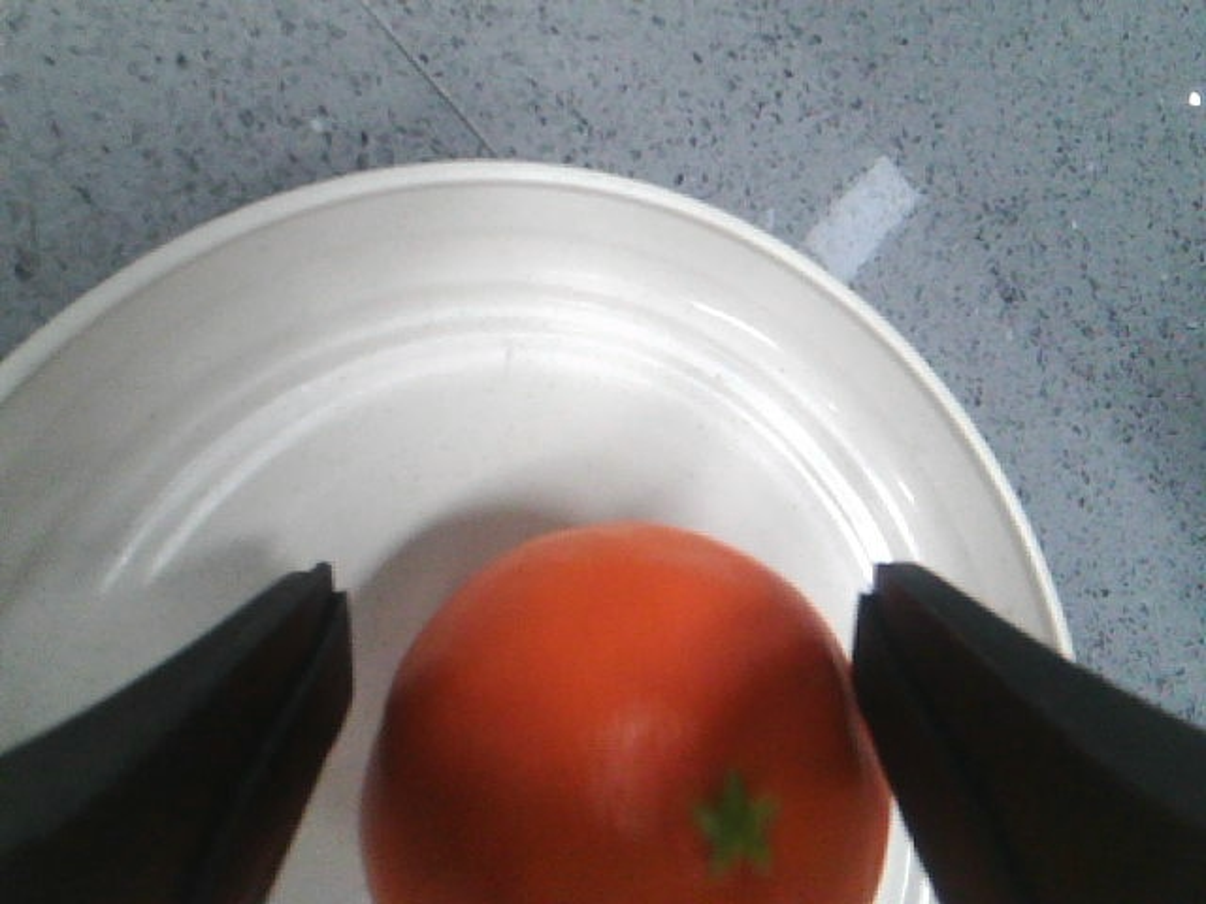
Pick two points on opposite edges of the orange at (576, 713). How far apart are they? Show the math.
Physical size ≈ 5.7 cm
Opposite edges: (385, 713), (856, 713)
Size in the image = 856 − 385 = 471 px
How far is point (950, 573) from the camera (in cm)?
18.6
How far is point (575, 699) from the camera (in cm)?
9.9
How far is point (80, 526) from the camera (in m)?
0.137
